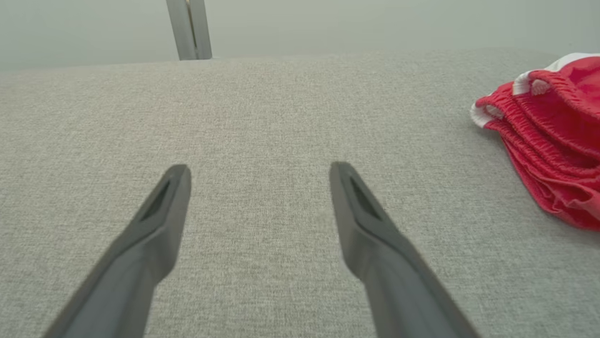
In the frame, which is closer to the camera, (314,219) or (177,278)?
(177,278)

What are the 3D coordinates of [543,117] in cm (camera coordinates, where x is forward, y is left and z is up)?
(25.8, -16.3, 3.5)

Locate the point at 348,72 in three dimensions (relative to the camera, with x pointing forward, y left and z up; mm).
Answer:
(385, -52, 104)

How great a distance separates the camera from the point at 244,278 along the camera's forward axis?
7.53 inches

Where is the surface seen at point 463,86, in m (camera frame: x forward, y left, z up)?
(0.360, -0.156, 0.080)

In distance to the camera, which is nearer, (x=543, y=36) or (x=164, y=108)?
(x=164, y=108)

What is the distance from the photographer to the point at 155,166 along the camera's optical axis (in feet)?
0.825

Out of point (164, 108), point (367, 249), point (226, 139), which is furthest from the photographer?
point (164, 108)

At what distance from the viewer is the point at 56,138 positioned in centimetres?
27.6

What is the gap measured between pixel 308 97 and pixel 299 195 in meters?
0.129

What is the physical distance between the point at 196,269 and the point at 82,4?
27.64 inches

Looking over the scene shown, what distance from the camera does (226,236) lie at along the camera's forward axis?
20.9 cm

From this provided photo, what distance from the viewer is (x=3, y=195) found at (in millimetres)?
225

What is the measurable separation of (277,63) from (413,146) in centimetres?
20.5

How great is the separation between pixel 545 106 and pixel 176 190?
0.263 m

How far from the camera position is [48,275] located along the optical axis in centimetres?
18.4

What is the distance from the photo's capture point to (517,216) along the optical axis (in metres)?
0.232

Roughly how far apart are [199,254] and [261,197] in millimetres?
55

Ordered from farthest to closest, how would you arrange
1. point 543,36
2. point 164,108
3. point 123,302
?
1. point 543,36
2. point 164,108
3. point 123,302

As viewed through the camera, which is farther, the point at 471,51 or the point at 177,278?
the point at 471,51

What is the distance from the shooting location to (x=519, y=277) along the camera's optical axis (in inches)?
7.93

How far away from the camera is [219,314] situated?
0.177m

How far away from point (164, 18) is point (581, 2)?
815 mm
